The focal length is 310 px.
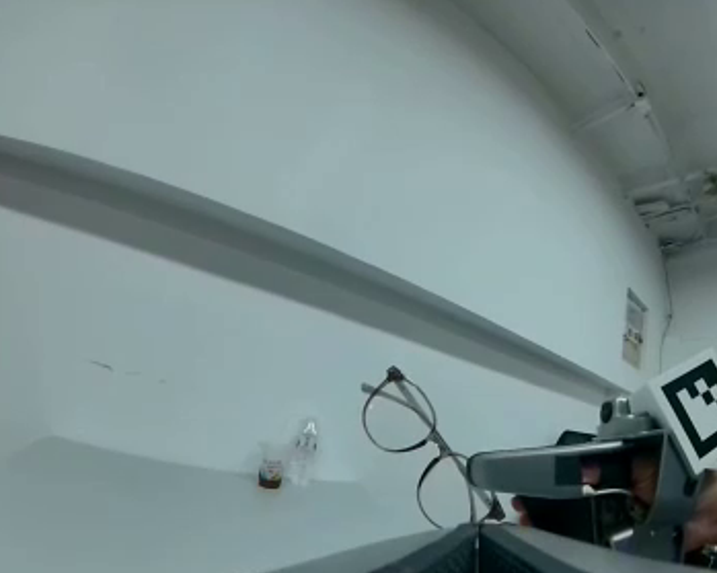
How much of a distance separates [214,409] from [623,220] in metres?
2.621

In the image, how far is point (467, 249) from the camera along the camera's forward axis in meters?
1.154

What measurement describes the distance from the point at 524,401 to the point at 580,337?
477mm

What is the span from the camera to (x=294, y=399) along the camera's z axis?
0.991 m

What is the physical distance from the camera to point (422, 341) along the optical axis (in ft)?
3.847

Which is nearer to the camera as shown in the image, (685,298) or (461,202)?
(461,202)

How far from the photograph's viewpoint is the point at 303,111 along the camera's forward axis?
40.57 inches

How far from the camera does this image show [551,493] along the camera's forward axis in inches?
5.13

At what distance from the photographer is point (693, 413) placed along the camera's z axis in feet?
0.324

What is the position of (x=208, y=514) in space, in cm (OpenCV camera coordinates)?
(-37.0, 46.4, 58.2)

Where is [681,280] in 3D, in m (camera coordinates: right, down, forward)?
(2.763, -0.257, 1.828)

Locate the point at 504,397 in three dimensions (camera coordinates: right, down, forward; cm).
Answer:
(65.9, 50.3, 125.6)

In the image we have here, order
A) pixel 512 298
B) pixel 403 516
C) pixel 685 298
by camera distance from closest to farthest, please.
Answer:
pixel 403 516 < pixel 512 298 < pixel 685 298

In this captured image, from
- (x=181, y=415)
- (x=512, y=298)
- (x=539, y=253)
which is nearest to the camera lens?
(x=181, y=415)

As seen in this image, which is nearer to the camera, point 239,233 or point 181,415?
point 181,415

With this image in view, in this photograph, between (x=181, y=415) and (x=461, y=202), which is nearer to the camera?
(x=181, y=415)

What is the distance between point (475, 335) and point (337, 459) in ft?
2.478

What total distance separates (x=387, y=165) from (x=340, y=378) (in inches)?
29.38

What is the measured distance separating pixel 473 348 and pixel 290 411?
0.774m

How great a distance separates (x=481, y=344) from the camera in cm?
126.1

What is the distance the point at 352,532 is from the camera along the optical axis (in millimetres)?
606

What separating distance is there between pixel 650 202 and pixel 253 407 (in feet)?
9.539

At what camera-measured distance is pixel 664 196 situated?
166.3cm
